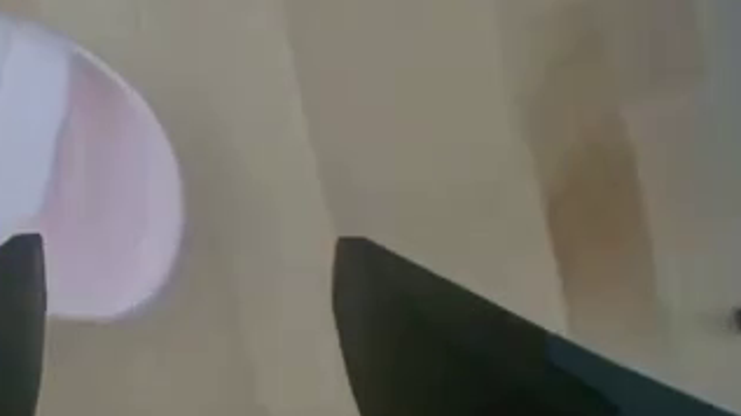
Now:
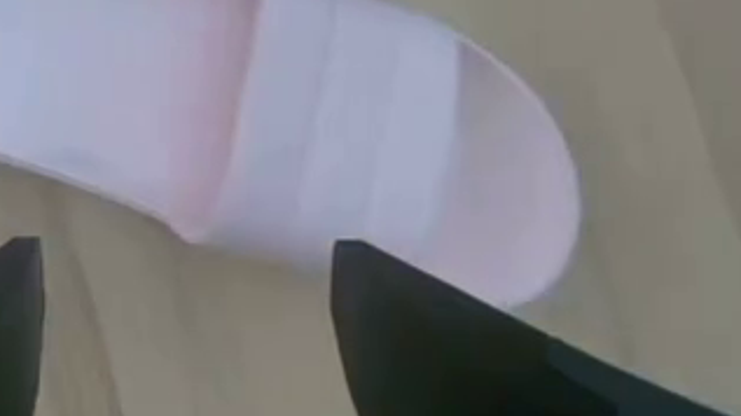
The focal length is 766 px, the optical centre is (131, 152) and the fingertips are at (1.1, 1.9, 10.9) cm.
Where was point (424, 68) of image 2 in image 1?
[29, 85]
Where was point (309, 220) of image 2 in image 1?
out of view
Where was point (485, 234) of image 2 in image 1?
[93, 246]
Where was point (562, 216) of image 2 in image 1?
[166, 229]
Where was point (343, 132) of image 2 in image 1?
out of view
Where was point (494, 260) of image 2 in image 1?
[99, 271]
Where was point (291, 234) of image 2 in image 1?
out of view
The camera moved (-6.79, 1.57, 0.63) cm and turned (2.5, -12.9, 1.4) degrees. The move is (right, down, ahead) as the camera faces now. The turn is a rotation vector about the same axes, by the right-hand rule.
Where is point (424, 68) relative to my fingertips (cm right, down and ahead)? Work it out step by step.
Same point in image 1: (29, 85)
Lens distortion: small
With the camera's turn undone = (29, 85) rotated by (-2.5, 12.9, -1.4) degrees = (201, 119)
Parallax in x = 201 - 424 = -223 px
Pixels from centre = 201 - 131 = 70 px
Depth = (focal length · move right - pixels from centre · move ahead) / parallax = (766 · (-6.79) - 70 · 0.63) / (-223) = (-5201.14 - 44.1) / (-223) = -5245.24 / (-223) = 23.5 cm
Right of the camera = (x - centre x) · depth / focal length = (424 - 131) · 23.5 / 766 = 9.0 cm
Down from the camera = (y - centre y) · depth / focal length = (68 - 152) · 23.5 / 766 = -2.6 cm
From the fingertips = (right, down, depth) - fingertips = (9.0, -2.6, 23.5) - (1.1, 1.9, 10.9) = (7.9, -4.5, 12.6) cm
Would the fingertips close on that exact spot? no
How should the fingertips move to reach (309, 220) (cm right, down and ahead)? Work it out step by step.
Same point in image 1: out of view, so can't triangulate
Depth by eye ≈ 22.2 cm
Right of the camera = (x - centre x) · depth / focal length = (309 - 131) · 22.2 / 766 = 5.2 cm
Down from the camera = (y - centre y) · depth / focal length = (220 - 152) · 22.2 / 766 = 2.0 cm
From the fingertips = (right, down, depth) - fingertips = (5.2, 2.0, 22.2) - (1.1, 1.9, 10.9) = (4.1, 0.1, 11.3) cm
Would the fingertips close on that exact spot? no
